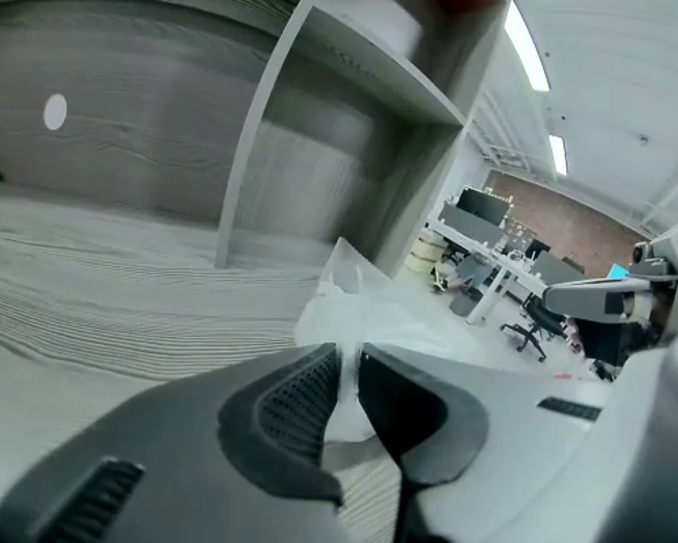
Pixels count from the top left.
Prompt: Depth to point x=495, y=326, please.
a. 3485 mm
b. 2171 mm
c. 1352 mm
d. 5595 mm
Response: b

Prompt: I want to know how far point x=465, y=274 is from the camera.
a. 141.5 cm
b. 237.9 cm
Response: b

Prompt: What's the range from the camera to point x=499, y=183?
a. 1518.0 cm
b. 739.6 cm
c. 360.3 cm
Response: c

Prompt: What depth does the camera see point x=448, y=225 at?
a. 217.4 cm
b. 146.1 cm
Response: a

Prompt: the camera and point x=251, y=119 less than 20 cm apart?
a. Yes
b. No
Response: a

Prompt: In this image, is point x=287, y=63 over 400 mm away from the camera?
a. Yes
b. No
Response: b

